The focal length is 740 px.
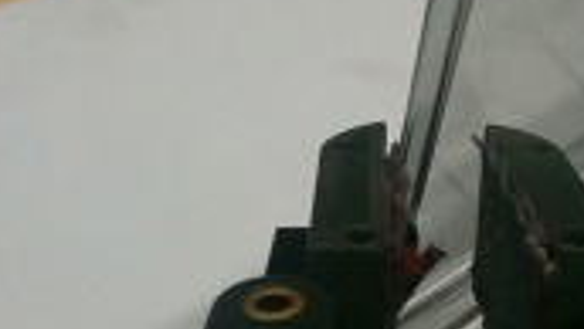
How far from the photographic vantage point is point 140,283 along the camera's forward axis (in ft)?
0.687

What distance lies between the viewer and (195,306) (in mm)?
202

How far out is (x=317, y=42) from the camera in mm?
277

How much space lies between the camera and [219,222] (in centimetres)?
22.1

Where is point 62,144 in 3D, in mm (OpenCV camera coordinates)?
(-74, -7, 251)

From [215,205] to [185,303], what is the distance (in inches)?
1.37

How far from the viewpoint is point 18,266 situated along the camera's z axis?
21.8cm

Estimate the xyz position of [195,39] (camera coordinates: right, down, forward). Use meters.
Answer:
(-0.036, -0.047, 0.284)

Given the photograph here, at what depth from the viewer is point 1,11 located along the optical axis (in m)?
0.308

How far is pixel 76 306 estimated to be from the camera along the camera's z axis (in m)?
0.206

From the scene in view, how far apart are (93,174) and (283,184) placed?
61 millimetres

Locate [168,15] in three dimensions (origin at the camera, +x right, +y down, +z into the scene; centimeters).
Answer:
(-4.8, -5.9, 29.6)

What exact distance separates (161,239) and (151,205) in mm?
14

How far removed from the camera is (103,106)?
26.2 cm

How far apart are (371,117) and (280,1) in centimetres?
7.7

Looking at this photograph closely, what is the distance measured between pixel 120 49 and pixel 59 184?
0.068 metres

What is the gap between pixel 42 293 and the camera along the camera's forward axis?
210 millimetres
